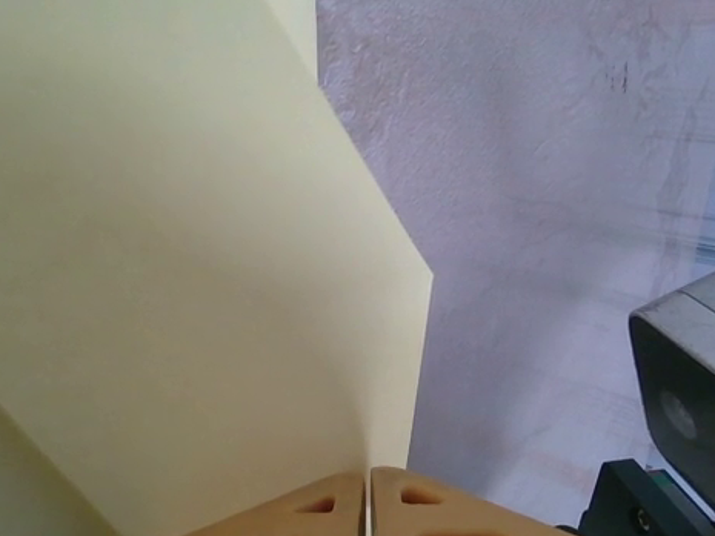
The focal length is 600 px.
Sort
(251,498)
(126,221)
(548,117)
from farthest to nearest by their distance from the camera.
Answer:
(548,117) > (251,498) > (126,221)

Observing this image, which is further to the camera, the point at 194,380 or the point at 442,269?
the point at 442,269

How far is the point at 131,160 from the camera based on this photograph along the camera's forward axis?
0.214ft

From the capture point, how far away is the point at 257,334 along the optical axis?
8.4 centimetres

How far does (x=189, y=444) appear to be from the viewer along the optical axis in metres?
0.078

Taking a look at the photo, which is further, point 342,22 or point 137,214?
point 342,22

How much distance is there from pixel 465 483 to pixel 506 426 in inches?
1.16

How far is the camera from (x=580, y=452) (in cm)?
31.4

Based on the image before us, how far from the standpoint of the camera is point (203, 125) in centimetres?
7.2

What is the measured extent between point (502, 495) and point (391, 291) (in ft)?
0.450

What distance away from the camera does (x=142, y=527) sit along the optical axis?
75 mm

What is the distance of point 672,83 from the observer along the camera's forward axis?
0.988 feet

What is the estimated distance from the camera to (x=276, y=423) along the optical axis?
0.292ft

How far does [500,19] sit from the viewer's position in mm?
134

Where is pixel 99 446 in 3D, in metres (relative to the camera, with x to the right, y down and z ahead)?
(-0.030, 0.021, 0.069)

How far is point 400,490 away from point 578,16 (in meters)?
0.150

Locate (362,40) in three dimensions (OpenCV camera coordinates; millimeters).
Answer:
(1, -37, 96)

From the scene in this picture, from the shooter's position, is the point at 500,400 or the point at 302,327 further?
the point at 500,400

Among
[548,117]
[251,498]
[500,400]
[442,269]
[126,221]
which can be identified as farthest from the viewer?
[500,400]

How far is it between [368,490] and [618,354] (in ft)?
0.972

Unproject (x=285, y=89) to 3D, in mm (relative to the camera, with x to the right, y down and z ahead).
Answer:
(-10, -25, 83)

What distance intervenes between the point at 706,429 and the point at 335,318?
0.068 meters

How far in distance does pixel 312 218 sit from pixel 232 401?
2.9 cm
